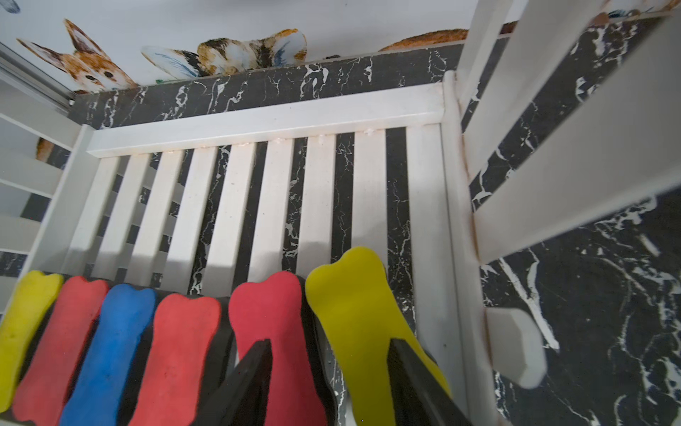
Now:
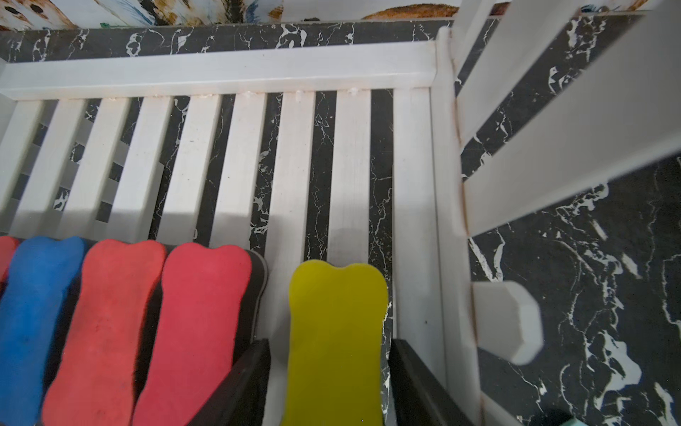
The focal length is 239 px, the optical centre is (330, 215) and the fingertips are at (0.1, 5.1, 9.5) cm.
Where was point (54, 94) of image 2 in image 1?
[127, 152]
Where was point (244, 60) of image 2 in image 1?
[274, 114]
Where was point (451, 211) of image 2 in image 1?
[462, 240]
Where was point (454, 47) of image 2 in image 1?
[459, 89]
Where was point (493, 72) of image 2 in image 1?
[495, 111]
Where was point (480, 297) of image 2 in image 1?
[492, 323]
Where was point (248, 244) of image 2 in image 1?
[280, 267]
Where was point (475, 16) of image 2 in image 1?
[476, 58]
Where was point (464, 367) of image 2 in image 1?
[480, 389]
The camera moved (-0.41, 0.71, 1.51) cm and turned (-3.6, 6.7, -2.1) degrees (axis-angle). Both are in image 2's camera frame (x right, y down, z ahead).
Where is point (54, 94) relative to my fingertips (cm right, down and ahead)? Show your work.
Match in image 1: (127, 152)
Lens distortion: small, but non-square pixels can throw off triangulation
Depth ≈ 15.6 cm
Right of the camera ≈ -18.1 cm
Down from the camera ≈ -7.4 cm
From the fingertips = (right, down, depth) - fingertips = (-18.1, -7.4, 15.6) - (0.1, 5.1, 9.5) = (-18.2, -12.5, 6.1) cm
Between the fingers? no
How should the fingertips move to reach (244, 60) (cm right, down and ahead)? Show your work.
Match in image 1: (274, 114)
Lens distortion: small, but non-square pixels can throw off triangulation
Depth ≈ 14.2 cm
Right of the camera ≈ -5.1 cm
Down from the camera ≈ -8.6 cm
From the fingertips = (right, down, depth) - fingertips = (-5.1, -8.6, 14.2) - (0.1, 5.1, 9.5) = (-5.2, -13.7, 4.7) cm
Between the fingers? no
